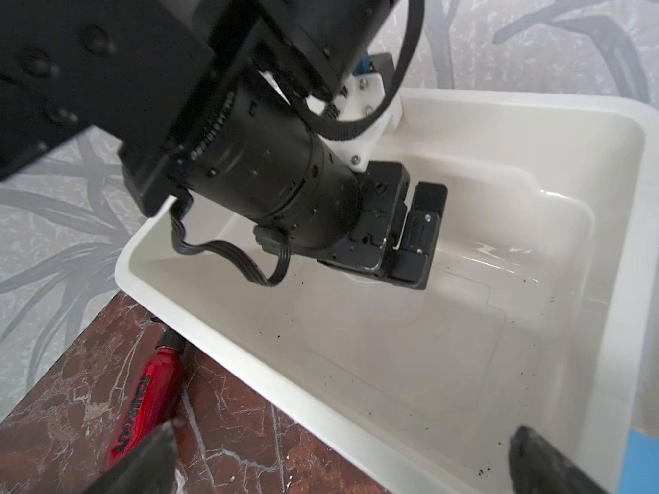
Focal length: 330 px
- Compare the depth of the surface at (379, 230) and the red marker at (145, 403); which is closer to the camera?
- The surface at (379, 230), I think.
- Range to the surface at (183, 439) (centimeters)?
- The depth is 35.7 cm.
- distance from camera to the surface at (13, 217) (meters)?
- It's roughly 0.462 m from the lens.
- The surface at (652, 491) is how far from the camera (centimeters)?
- About 21.7 cm.
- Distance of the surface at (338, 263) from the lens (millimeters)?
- I'd say 204 mm.
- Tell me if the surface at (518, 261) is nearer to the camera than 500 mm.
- yes
